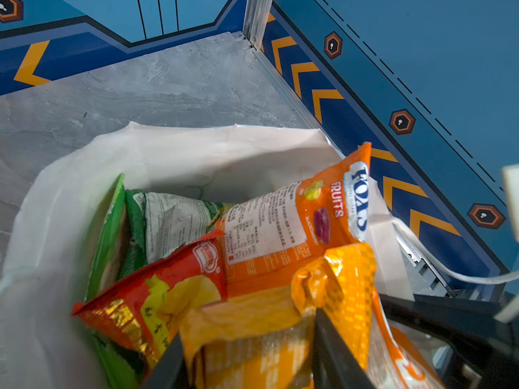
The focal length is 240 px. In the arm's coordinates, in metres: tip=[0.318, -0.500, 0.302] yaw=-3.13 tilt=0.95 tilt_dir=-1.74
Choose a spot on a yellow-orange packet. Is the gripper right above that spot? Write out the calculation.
Yellow-orange packet: pixel (330, 285)
Spot straight below the gripper: (254, 325)
Gap right in the image: about 0.025 m
Gap up in the image: about 0.013 m
Image right, in the arm's axes = (cos(yaw), sin(yaw)) = (cos(-3.13), sin(-3.13)) = (-1.000, -0.012)
Image up, in the arm's axes = (-sin(yaw), cos(yaw)) = (0.012, -1.000)
Move = gap right * image right + gap up * image up = 0.025 * (-1.000, -0.012) + 0.013 * (0.012, -1.000) = (-0.025, -0.013) m
Target = tip + move = (0.318, -0.500) + (-0.025, -0.013) = (0.293, -0.513) m
Length of the move = sqrt((-0.025)^2 + (-0.013)^2) = 0.028 m
Lined up (within 0.02 m)? 0.028 >= 0.02, so no
